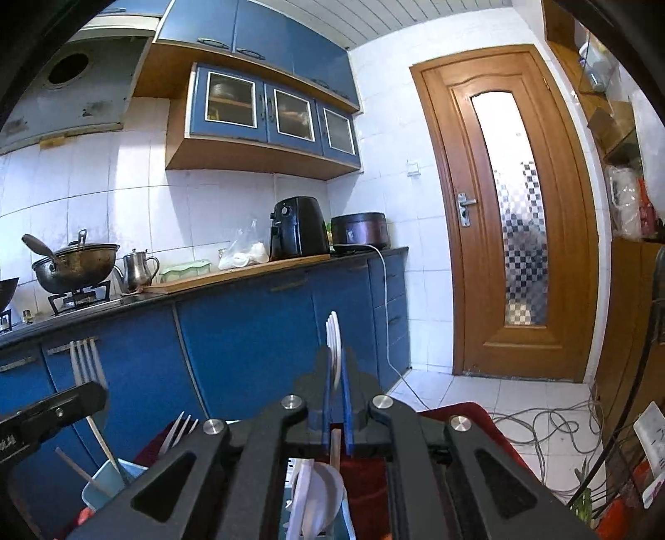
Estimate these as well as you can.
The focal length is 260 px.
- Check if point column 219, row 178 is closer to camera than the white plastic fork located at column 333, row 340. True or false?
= False
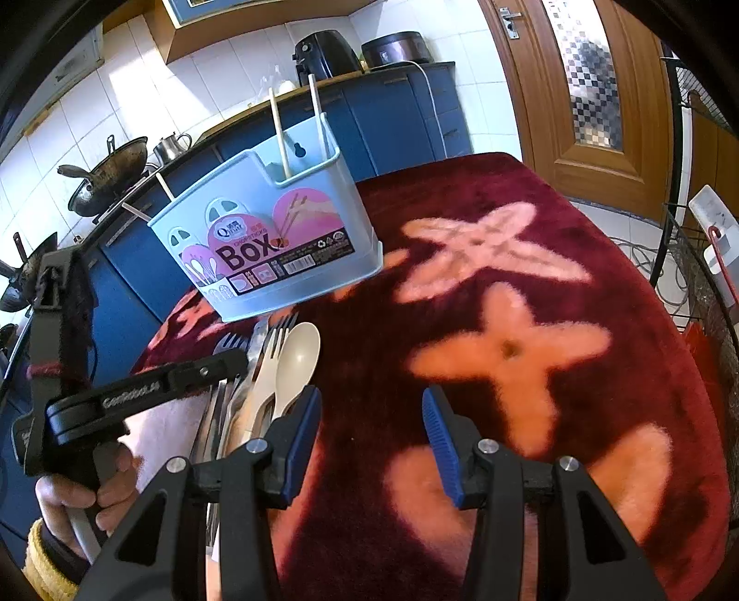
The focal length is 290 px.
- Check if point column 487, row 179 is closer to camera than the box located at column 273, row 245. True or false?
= False
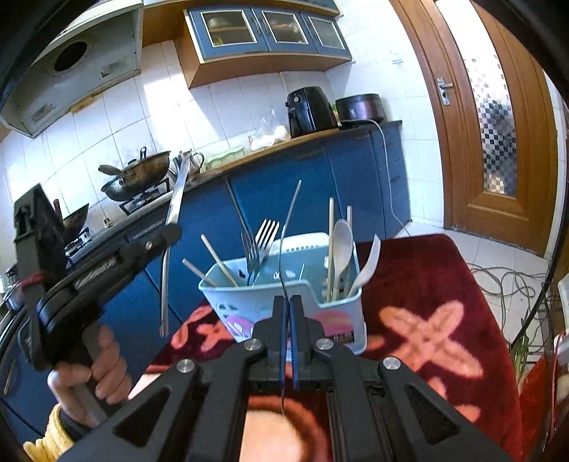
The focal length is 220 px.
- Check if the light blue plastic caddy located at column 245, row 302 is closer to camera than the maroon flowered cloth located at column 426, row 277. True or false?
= True
